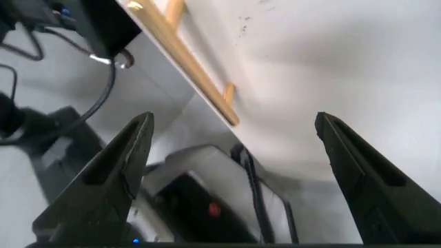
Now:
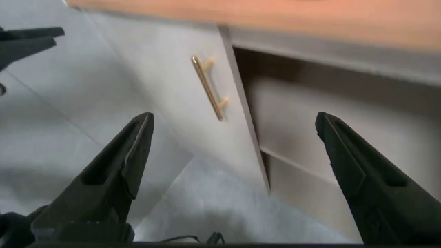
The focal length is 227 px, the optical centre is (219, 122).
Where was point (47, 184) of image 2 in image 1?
[62, 79]
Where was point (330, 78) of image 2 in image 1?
out of view
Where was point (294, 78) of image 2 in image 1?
out of view
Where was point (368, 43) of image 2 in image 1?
out of view
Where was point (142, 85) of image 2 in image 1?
out of view
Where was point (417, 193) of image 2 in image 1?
on the gripper
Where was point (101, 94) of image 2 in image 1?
out of view
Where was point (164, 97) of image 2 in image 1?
out of view
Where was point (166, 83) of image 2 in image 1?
out of view
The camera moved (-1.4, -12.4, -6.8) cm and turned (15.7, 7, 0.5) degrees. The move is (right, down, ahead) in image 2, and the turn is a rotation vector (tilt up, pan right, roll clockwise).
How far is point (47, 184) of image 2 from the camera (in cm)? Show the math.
Match in image 1: (62, 79)
Lens distortion: small
With the camera's turn undone = (62, 79) rotated by (-15.7, -7, -0.5) degrees = (20, 142)
Shift in y = 142 - 184 = -42 px
Pixels from centre = 142 - 122 = 20 px
Depth = (focal length * move down - pixels from centre * move ahead) / shift = (227 * (-12.4) - 20 * (-6.8)) / (-42) = (-2814.8 - (-136)) / (-42) = -2678.8 / (-42) = 63.8 cm
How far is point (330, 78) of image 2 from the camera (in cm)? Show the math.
Match in image 1: out of view, so can't triangulate
Depth ≈ 61.9 cm
